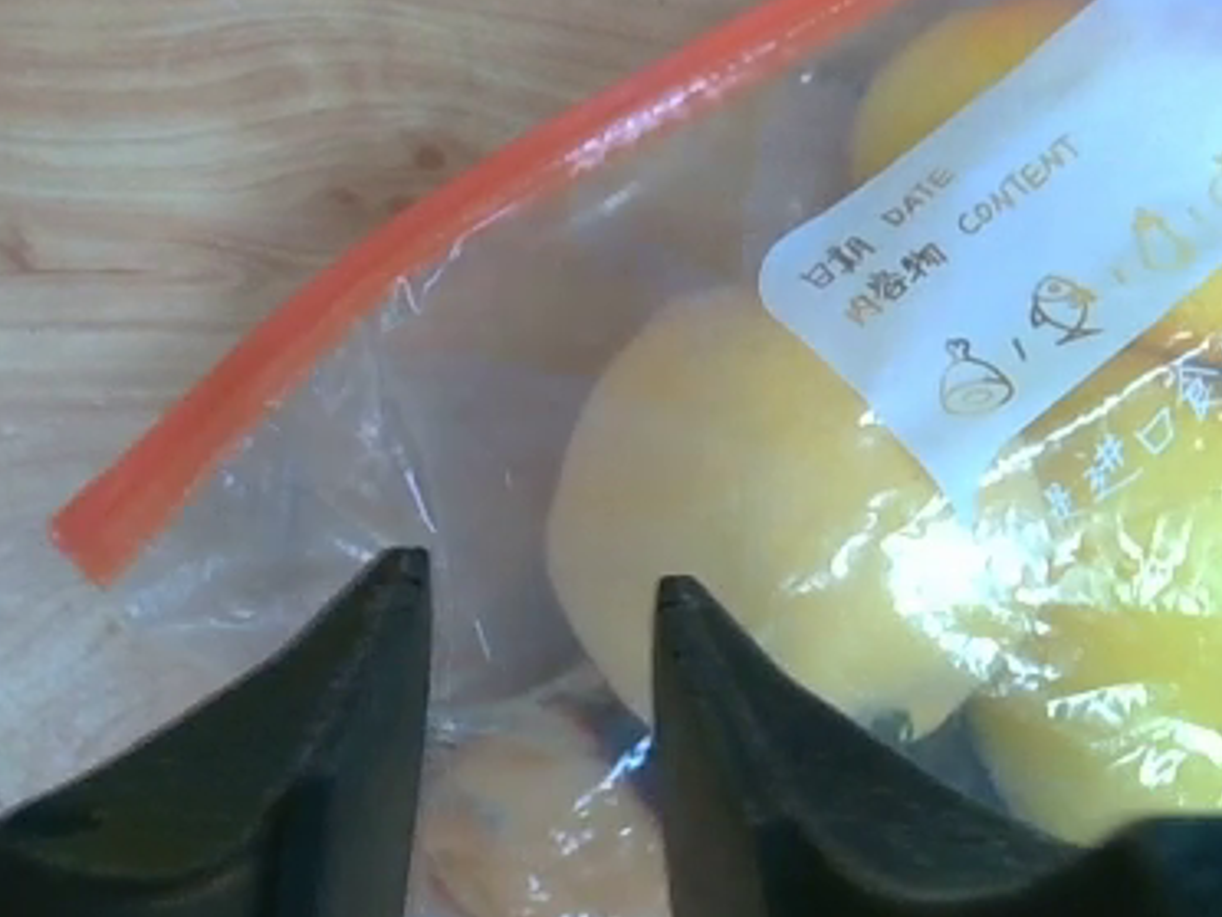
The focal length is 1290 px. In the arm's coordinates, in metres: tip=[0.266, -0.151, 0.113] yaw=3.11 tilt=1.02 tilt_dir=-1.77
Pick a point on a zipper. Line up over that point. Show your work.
Zipper: at (126, 507)
Where the gripper would land: (407, 597)
Error right in the image ≈ -0.049 m
Error up in the image ≈ 0.011 m
Image right, in the arm's axes = (cos(yaw), sin(yaw)) = (cos(3.11), sin(3.11)) = (-1.000, 0.032)
Image up, in the arm's axes = (-sin(yaw), cos(yaw)) = (-0.032, -1.000)
Move = error right * image right + error up * image up = -0.049 * (-1.000, 0.032) + 0.011 * (-0.032, -1.000) = (0.049, -0.013) m
New position = tip + move = (0.266, -0.151) + (0.049, -0.013) = (0.315, -0.164) m
Length of the move = sqrt(0.049^2 + (-0.013)^2) = 0.051 m
Already lined up (within 0.02 m)? 0.051 >= 0.02, so no
